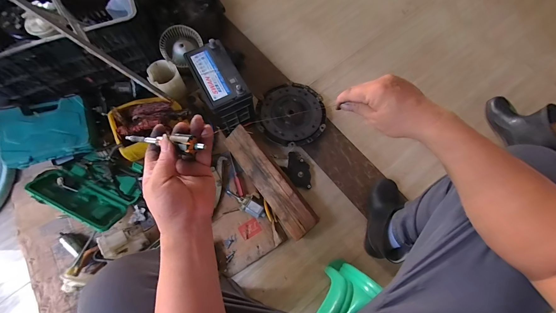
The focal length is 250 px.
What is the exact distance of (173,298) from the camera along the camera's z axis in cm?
27.4

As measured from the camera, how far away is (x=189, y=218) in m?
0.29

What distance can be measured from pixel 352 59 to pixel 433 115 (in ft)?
2.62

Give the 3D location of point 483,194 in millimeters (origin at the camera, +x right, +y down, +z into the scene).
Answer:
(253, 47, 305)

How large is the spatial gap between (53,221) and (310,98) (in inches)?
36.74

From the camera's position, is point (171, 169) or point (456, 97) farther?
point (456, 97)

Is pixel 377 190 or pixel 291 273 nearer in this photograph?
pixel 291 273

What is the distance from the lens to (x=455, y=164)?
1.041 feet

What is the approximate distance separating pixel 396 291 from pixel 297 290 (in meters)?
0.37

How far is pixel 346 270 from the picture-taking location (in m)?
0.69

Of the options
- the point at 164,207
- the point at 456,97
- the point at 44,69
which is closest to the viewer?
the point at 164,207

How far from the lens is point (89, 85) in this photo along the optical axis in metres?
0.88

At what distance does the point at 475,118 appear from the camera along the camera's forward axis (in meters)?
0.97

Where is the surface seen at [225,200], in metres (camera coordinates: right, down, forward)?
(-0.168, 0.141, 0.795)

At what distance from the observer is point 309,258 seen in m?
0.75

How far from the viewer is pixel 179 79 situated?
86.1cm

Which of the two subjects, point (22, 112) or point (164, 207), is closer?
point (164, 207)

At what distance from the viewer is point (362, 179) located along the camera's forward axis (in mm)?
838

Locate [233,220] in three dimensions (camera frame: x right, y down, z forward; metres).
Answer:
(-0.141, 0.203, 0.778)

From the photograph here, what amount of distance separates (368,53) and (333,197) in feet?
2.11

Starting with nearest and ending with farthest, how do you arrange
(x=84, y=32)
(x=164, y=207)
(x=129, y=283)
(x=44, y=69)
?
(x=164, y=207) → (x=129, y=283) → (x=84, y=32) → (x=44, y=69)

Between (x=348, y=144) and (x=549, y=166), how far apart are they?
1.799 ft

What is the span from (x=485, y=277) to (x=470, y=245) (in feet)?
0.15
